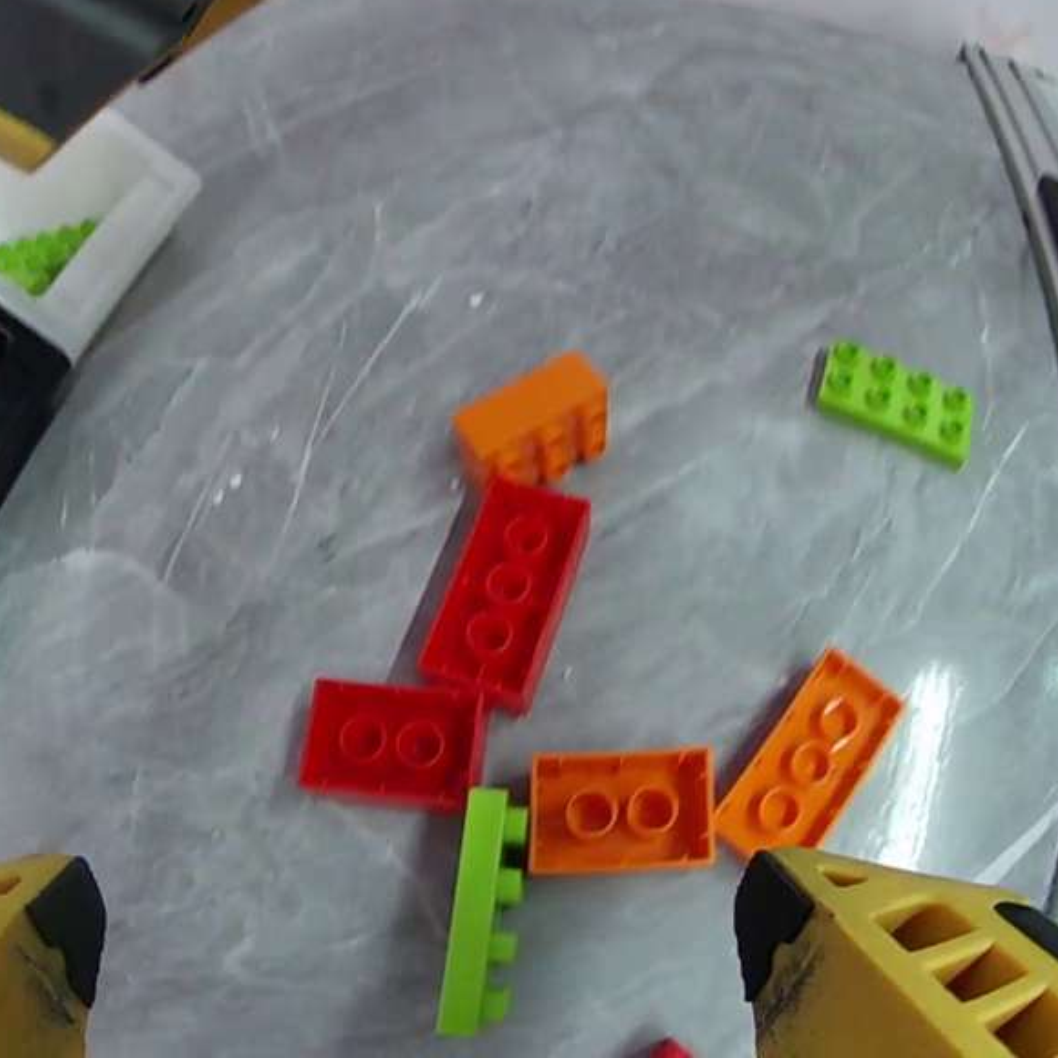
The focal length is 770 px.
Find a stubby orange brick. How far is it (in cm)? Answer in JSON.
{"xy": [533, 418], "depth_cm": 23.2}
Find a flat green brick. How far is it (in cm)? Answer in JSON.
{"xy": [896, 402], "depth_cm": 23.4}
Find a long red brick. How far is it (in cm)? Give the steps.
Location: (508, 593)
Endpoints: (472, 687), (544, 488)
Apparent size = √((544 - 472)² + (687 - 488)²) = 212 px
Real size ≈ 6.3 cm
Depth = focal length × real size / apparent size = 770 × 6.3 / 212 = 22.9 cm
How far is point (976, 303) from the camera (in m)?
0.260
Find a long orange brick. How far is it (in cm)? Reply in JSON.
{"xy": [810, 752], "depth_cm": 18.9}
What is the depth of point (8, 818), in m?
0.229
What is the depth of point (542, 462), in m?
0.243
